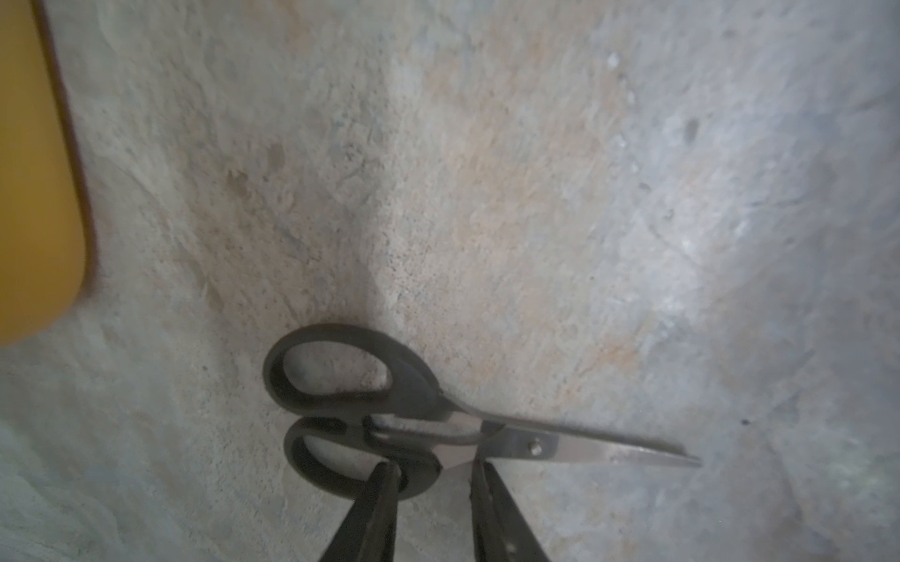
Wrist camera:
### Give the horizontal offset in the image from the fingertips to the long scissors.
1.1 inches to the left

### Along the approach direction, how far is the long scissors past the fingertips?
0.2 inches

